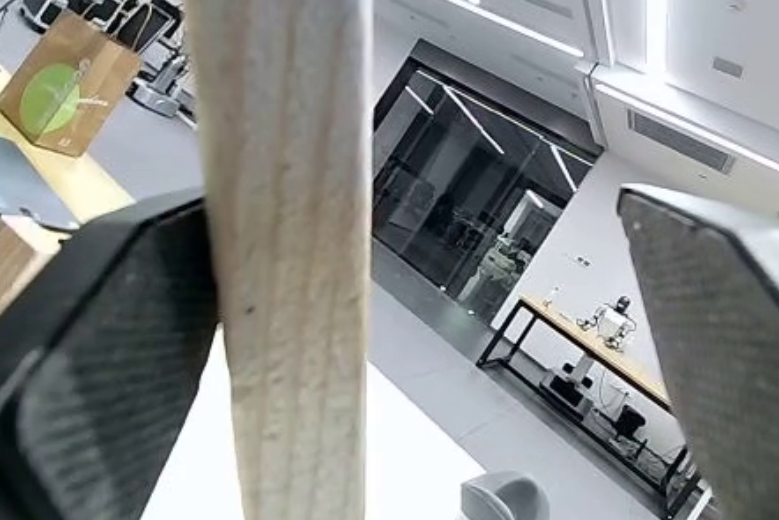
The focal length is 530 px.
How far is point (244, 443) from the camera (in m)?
0.087
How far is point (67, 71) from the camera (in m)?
1.142
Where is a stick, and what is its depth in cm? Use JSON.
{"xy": [281, 20], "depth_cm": 6.8}
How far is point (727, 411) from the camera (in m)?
0.065
